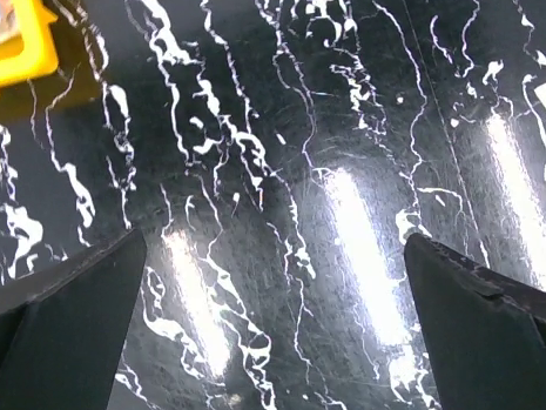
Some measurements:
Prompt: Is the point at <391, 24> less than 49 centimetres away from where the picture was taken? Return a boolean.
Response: True

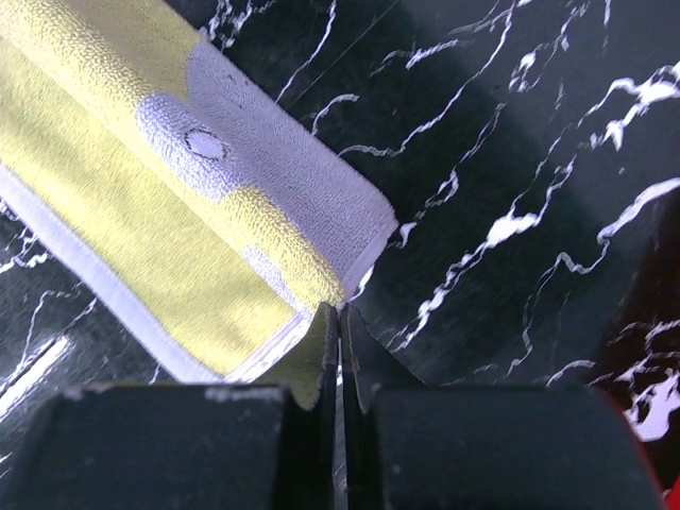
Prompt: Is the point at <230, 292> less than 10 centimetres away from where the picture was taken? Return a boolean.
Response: False

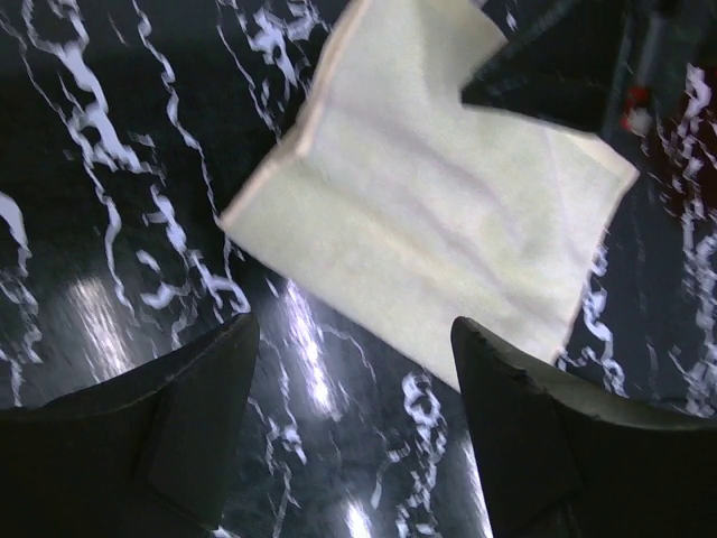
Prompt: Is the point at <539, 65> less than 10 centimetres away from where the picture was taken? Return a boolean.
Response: False

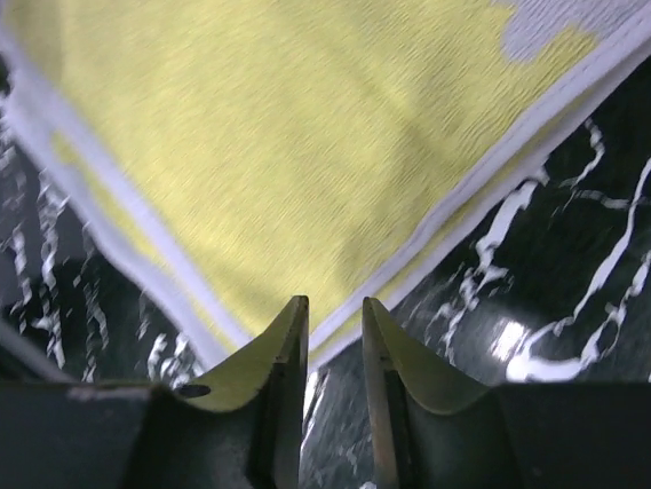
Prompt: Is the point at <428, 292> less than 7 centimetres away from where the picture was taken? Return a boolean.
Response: False

